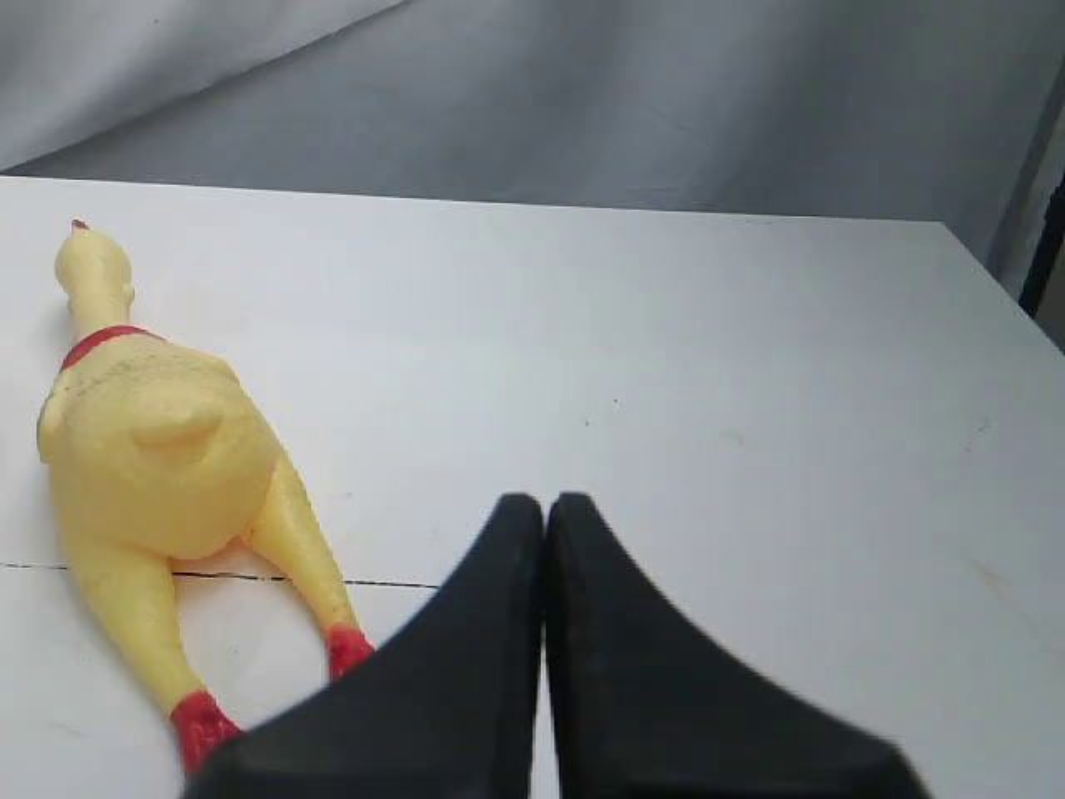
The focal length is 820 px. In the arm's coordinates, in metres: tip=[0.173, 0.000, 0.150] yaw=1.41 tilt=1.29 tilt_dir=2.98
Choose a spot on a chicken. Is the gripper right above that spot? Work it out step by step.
Chicken: pixel (152, 451)
Spot straight below the gripper: below the image
Offset right in the image ≈ -0.133 m
Offset up in the image ≈ 0.144 m
Image right, in the arm's axes = (cos(yaw), sin(yaw)) = (cos(1.41), sin(1.41)) = (0.160, 0.987)
Image up, in the arm's axes = (-sin(yaw), cos(yaw)) = (-0.987, 0.160)
Move = offset right × image right + offset up × image up = -0.133 × (0.160, 0.987) + 0.144 × (-0.987, 0.160) = (-0.163, -0.108) m
Target = tip + move = (0.173, 0.000) + (-0.163, -0.108) = (0.010, -0.108) m
Distance to move = √((-0.163)² + (-0.108)²) = 0.196 m
Lined up (within 0.02 m)? 0.196 ≥ 0.02, so no
